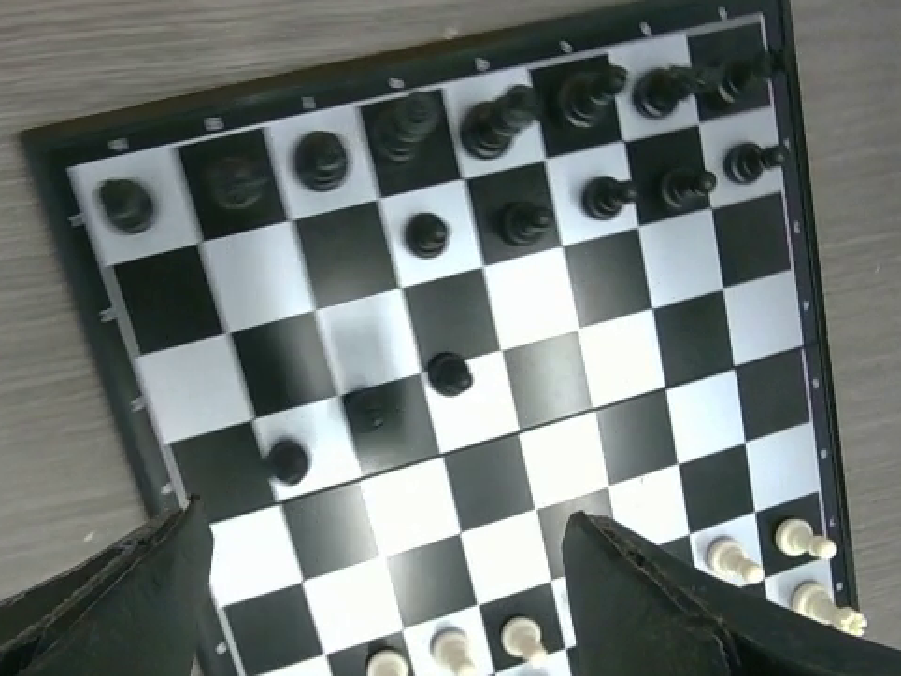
Imagine arms parked at each side of the frame. Which arm, left or right, would need to stretch less to reach the board at (x=640, y=344)? -> Right
Pushing the board at (x=640, y=344) rightward: does that bring it nearer the image centre? -> No
